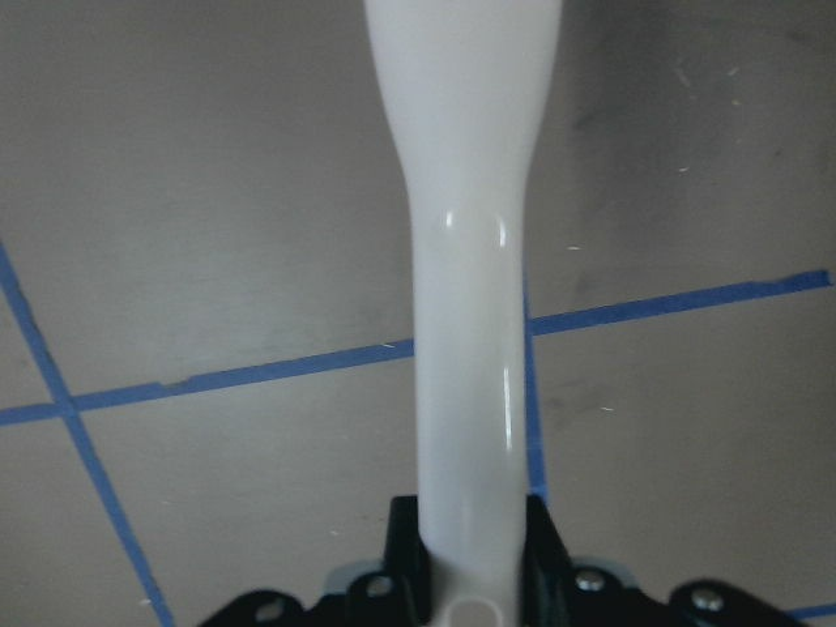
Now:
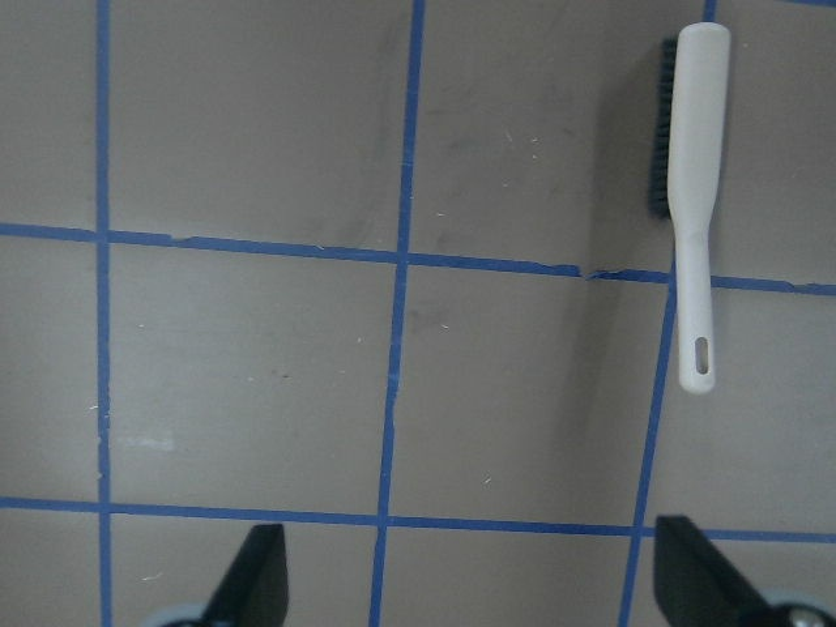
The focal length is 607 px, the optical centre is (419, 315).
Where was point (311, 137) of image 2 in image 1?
[324, 179]
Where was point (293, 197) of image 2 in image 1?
[323, 283]
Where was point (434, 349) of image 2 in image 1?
[597, 442]
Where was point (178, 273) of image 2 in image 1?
[190, 429]
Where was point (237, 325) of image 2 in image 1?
[297, 475]
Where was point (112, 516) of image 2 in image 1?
out of view
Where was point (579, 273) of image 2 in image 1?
[828, 281]
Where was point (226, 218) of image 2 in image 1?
[231, 339]
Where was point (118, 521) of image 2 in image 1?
out of view
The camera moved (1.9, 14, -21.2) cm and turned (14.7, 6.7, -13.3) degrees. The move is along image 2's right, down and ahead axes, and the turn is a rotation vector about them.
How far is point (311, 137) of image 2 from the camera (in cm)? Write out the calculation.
In image 1: (324, 179)
Lens distortion: small
Without the rotation = (324, 179) rotated by (-14.7, -6.7, 13.3) degrees = (270, 308)
Shift in y = 308 − 137 = 171 px
Pixels from centre = 308 − 315 = -7 px
Depth = (focal length × move down − pixels from centre × move ahead) ÷ shift = (607 × 14 − (-7) × (-21.2)) ÷ 171 = (8498 − 148.4) ÷ 171 = 8349.6 ÷ 171 = 48.8 cm
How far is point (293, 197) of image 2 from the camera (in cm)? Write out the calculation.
In image 1: (323, 283)
Lens distortion: small
Without the rotation = (323, 283) rotated by (-14.7, -6.7, 13.3) degrees = (239, 409)
Shift in y = 409 − 197 = 212 px
Pixels from centre = 409 − 315 = 94 px
Depth = (focal length × move down − pixels from centre × move ahead) ÷ shift = (607 × 14 − 94 × (-21.2)) ÷ 212 = (8498 − (-1992.8)) ÷ 212 = 10490.8 ÷ 212 = 49.5 cm
